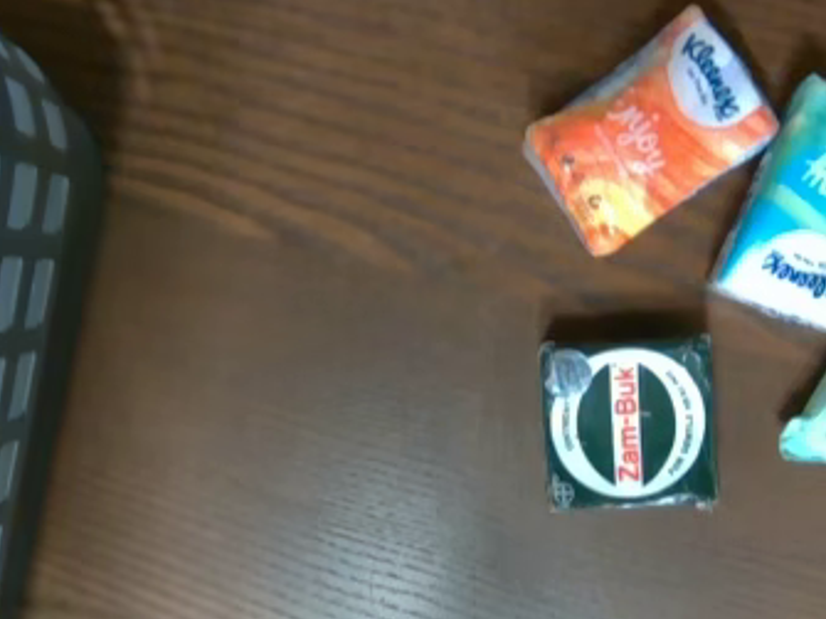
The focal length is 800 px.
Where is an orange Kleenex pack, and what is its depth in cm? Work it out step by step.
Pixel: (674, 119)
Opposite edges: (556, 194), (744, 66)
Span in pixels = sqrt((744 - 556)^2 + (194 - 66)^2) = 227 px
Physical span ≈ 7.4 cm
Distance = focal length * physical span / span in pixels = 800 * 7.4 / 227 = 26.1 cm
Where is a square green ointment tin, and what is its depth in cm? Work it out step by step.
Pixel: (629, 393)
Opposite edges: (546, 429), (713, 421)
Span in pixels = sqrt((713 - 546)^2 + (429 - 421)^2) = 167 px
Physical span ≈ 6.0 cm
Distance = focal length * physical span / span in pixels = 800 * 6.0 / 167 = 28.7 cm
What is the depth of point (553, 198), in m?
0.312
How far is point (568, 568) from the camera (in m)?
0.332
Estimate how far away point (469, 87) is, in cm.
31.1
